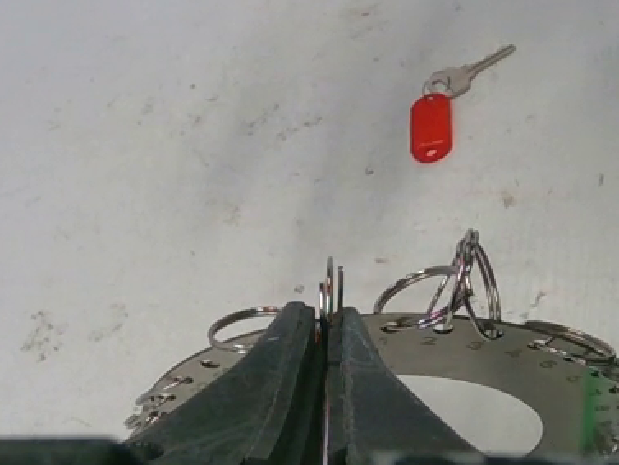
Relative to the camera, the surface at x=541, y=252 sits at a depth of 12.0 inches.
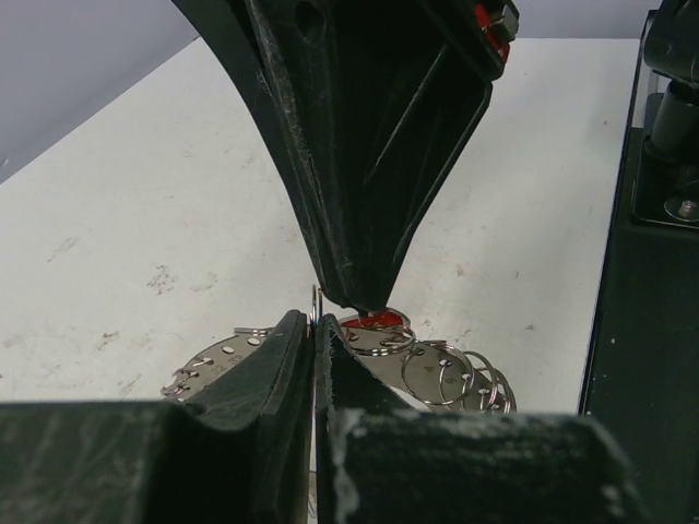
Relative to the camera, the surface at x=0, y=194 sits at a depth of 22.8 inches.
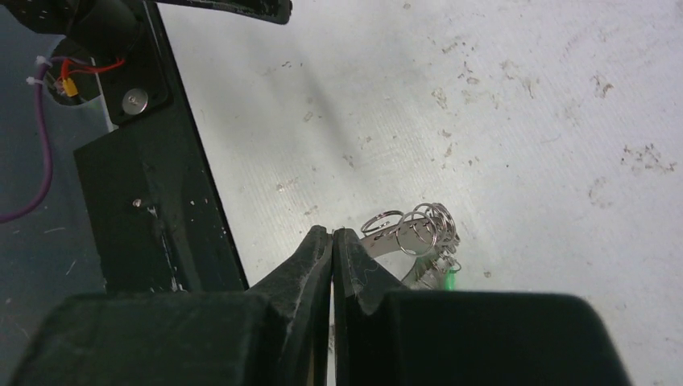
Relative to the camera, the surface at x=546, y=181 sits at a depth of 11.3 inches.
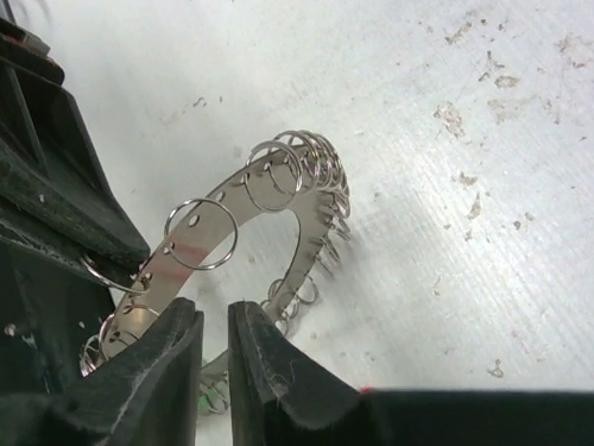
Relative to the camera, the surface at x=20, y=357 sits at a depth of 12.8 inches.
